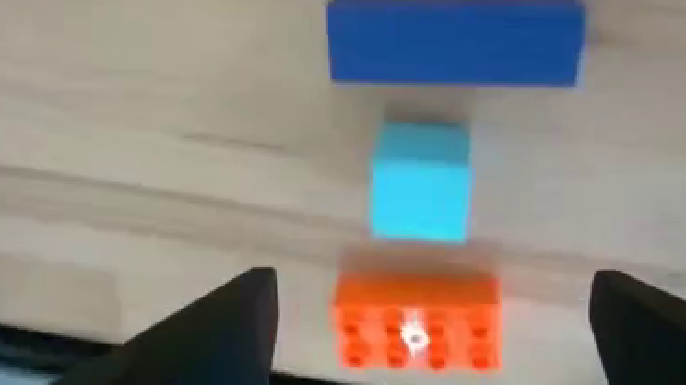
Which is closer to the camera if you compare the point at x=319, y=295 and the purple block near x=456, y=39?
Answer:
the purple block near x=456, y=39
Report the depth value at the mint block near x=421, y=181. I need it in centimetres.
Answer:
18.5 cm
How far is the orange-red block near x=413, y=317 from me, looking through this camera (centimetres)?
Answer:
22.7 cm
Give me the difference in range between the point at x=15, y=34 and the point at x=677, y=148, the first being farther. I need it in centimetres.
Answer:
3.5 cm
